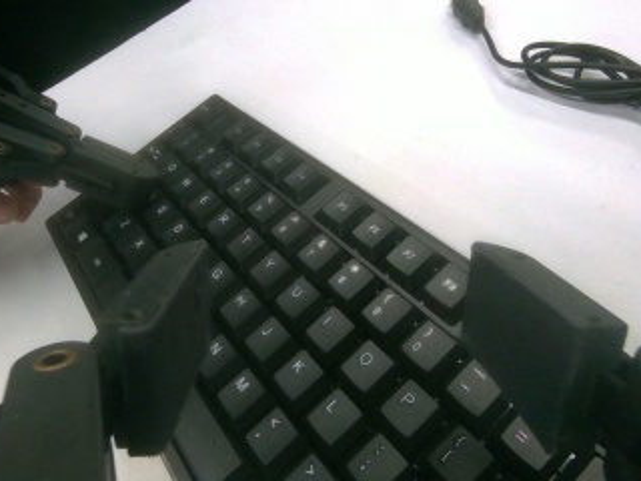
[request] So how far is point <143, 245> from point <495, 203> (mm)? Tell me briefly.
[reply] Around 165 millimeters, point to point.
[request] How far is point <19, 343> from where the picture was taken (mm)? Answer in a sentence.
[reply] The depth is 211 millimeters.
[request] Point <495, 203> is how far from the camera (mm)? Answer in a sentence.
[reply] The depth is 200 millimeters.
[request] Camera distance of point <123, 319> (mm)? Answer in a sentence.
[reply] The camera is 67 millimeters from point <123, 319>.
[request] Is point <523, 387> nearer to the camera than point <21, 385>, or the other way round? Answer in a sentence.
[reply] The closer one is point <21, 385>.
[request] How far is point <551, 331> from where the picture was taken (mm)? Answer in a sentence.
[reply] Point <551, 331> sits about 74 millimeters away.
